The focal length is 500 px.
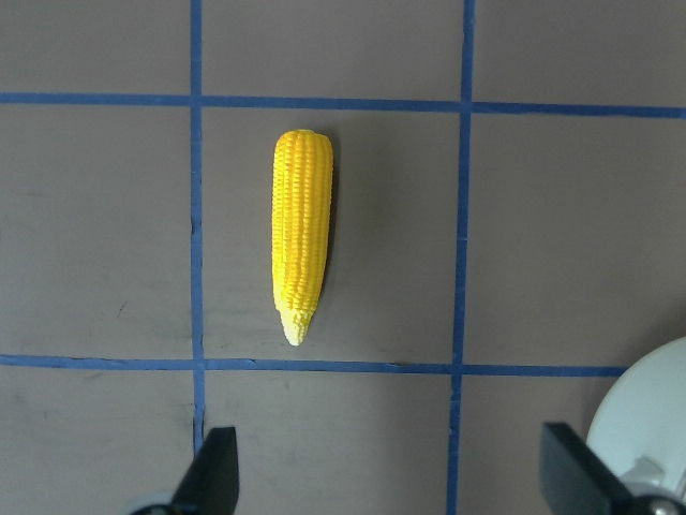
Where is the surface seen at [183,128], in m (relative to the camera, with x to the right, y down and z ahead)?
(-0.147, -0.115, 0.444)

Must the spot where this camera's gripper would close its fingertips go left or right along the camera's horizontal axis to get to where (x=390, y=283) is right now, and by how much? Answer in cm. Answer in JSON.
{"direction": "right", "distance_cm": 2.8}

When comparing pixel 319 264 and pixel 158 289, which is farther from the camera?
pixel 158 289

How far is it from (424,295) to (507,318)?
79mm

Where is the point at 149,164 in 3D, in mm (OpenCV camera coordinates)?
(-179, -83, 447)

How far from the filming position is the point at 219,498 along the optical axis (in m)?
0.126

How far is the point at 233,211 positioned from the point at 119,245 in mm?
109

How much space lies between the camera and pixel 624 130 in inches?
17.42

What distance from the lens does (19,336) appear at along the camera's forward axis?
18.17 inches

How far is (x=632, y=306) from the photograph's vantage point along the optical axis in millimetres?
457

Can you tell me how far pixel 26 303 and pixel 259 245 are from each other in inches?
8.83

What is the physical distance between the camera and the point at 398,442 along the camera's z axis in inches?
18.49

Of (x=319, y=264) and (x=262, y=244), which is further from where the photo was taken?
(x=262, y=244)

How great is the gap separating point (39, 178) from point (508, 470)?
0.513 metres

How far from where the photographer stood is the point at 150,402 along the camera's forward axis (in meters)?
0.467

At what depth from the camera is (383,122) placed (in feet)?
1.455

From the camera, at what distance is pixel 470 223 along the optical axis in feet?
1.479

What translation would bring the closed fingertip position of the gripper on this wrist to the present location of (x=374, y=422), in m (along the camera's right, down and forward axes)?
(0.014, 0.098, 0.308)

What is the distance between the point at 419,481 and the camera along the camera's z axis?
47.3cm

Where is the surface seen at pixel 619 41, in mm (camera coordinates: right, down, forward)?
(239, -190, 436)

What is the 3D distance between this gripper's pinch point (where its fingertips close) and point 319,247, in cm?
27.0

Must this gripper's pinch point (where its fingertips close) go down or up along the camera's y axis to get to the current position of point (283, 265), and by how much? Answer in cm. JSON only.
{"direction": "up", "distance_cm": 5.1}

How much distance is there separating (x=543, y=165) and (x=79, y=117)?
41.8cm

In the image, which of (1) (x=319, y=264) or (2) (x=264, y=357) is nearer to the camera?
(1) (x=319, y=264)

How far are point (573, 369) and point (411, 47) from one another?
329 mm
